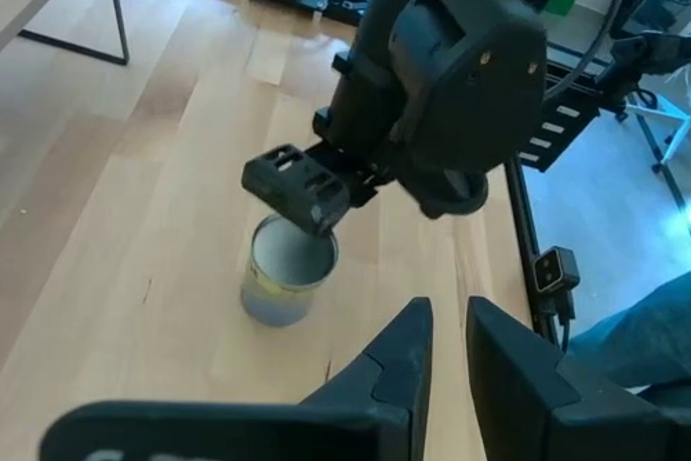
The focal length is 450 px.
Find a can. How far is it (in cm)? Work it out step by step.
Position in the image: (294, 256)
Opposite edges: (248, 260), (318, 286)
Size in the image = √((318 − 248)² + (286 − 260)²) = 75 px
Real size ≈ 5.6 cm
Depth = focal length × real size ÷ size in the image = 450 × 5.6 ÷ 75 = 33.6 cm
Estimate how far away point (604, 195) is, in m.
2.188
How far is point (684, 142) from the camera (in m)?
2.739
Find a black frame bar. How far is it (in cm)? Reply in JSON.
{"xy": [104, 55], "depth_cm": 51.2}
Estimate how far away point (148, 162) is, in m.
0.458
